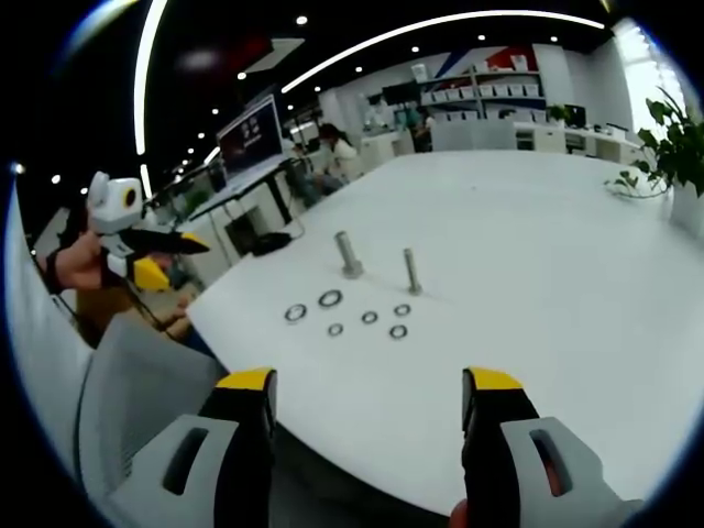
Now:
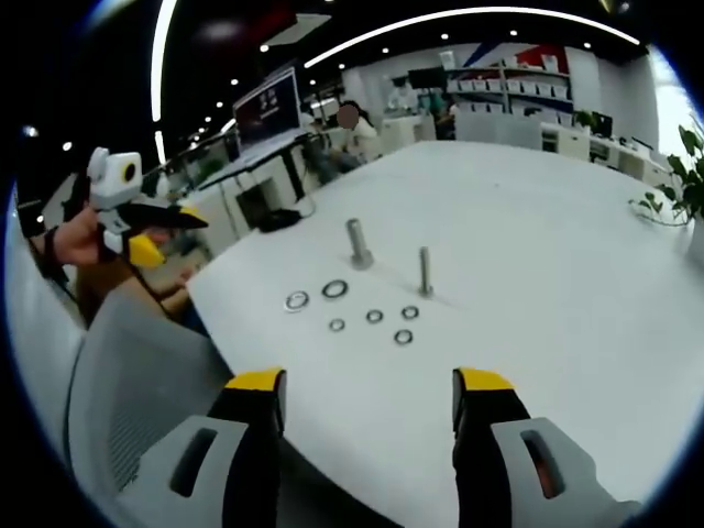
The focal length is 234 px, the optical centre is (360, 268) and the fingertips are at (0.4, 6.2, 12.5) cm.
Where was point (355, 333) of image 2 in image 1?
[353, 335]
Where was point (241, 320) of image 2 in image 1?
[243, 336]
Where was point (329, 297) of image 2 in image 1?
[325, 306]
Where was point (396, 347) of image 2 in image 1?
[391, 342]
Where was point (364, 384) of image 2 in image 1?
[366, 379]
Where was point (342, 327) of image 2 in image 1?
[340, 331]
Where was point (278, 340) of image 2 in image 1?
[281, 349]
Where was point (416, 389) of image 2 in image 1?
[415, 378]
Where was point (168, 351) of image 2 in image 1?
[175, 369]
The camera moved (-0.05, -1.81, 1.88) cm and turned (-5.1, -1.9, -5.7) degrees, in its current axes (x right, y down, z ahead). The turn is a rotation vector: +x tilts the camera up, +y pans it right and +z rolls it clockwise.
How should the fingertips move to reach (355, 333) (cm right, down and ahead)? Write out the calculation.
In image 1: (353, 335)
Lens distortion: small
With the camera's turn undone = (353, 335) rotated by (5.1, 1.9, 5.7) degrees = (355, 312)
Disparity in y = 312 − 333 = -21 px
Pixels from centre = 312 − 268 = 44 px
Depth = (focal length × move down − pixels from centre × move ahead) ÷ disparity = (234 × (-1.81) − 44 × 1.88) ÷ (-21) = (-423.54 − 82.72) ÷ (-21) = -506.26 ÷ (-21) = 24.1 cm
Right of the camera ≈ -0.5 cm
Down from the camera ≈ 6.9 cm
From the fingertips = (right, down, depth) − fingertips = (-0.5, 6.9, 24.1) − (0.4, 6.2, 12.5) = (-0.9, 0.7, 11.6) cm
Is that point where the fingertips would close? no
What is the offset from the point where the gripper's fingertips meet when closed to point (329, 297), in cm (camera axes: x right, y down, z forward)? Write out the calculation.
In image 1: (325, 306)
Lens distortion: small
With the camera's turn undone = (325, 306) rotated by (5.1, 1.9, 5.7) degrees = (331, 282)
Disparity in y = 282 − 297 = -15 px
Pixels from centre = 282 − 268 = 14 px
Depth = (focal length × move down − pixels from centre × move ahead) ÷ disparity = (234 × (-1.81) − 14 × 1.88) ÷ (-15) = (-423.54 − 26.32) ÷ (-15) = -449.86 ÷ (-15) = 30.0 cm
Right of the camera = (x − centre x) × depth ÷ focal length = (329 − 360) × 30.0 ÷ 234 = -4.0 cm
Down from the camera = (y − centre y) × depth ÷ focal length = (297 − 268) × 30.0 ÷ 234 = 3.7 cm
From the fingertips = (right, down, depth) − fingertips = (-4.0, 3.7, 30.0) − (0.4, 6.2, 12.5) = (-4.4, -2.5, 17.5) cm
Is that point where the fingertips would close? no
